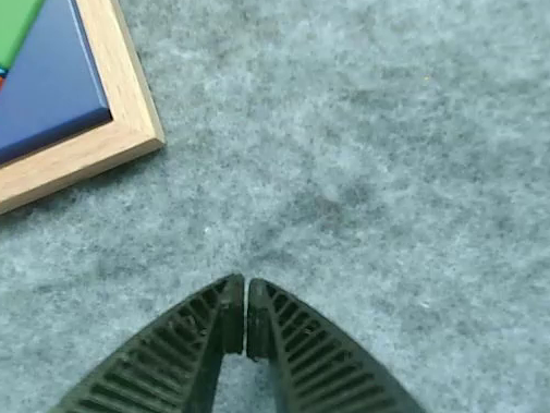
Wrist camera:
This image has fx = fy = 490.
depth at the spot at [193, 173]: 13.9 cm
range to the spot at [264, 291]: 11.9 cm
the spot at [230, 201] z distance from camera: 13.7 cm
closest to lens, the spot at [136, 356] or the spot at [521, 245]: the spot at [136, 356]
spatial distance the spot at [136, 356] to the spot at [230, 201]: 5.4 cm
